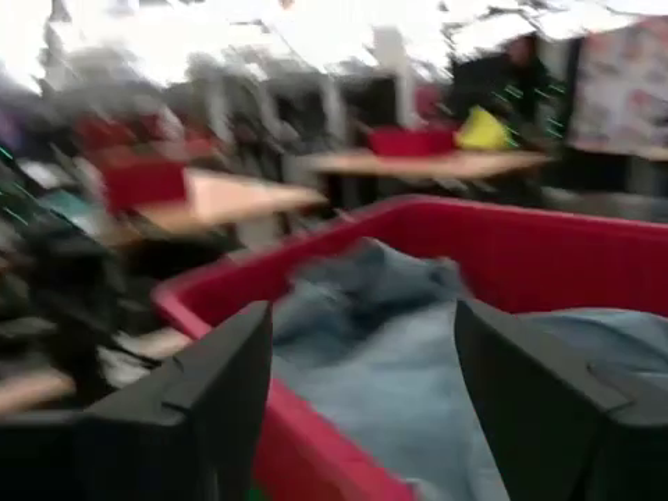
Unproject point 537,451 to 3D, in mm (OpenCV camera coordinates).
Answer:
(33, 32, 73)

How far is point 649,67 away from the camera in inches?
95.60

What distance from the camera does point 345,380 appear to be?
421 millimetres

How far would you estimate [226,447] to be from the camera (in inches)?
2.76

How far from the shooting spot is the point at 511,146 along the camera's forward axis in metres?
3.215

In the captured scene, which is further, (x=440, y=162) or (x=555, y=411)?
(x=440, y=162)

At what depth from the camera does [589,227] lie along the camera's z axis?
1.713ft

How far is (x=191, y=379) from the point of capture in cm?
6.5

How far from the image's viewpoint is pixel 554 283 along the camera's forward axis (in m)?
0.570

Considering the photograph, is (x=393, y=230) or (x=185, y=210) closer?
(x=393, y=230)

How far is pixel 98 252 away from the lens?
1.665ft

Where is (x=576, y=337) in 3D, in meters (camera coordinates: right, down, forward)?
(0.207, 0.074, 0.392)

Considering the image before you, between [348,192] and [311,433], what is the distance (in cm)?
312.8

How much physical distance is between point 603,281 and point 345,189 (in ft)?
9.481

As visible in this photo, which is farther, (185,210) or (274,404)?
(185,210)

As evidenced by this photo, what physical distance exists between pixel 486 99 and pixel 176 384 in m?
3.627

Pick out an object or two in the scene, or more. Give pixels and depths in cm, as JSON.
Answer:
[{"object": "denim", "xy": [429, 350], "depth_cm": 43.7}, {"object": "bin", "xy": [596, 265], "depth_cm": 52.5}]

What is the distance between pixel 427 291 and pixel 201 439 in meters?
0.577
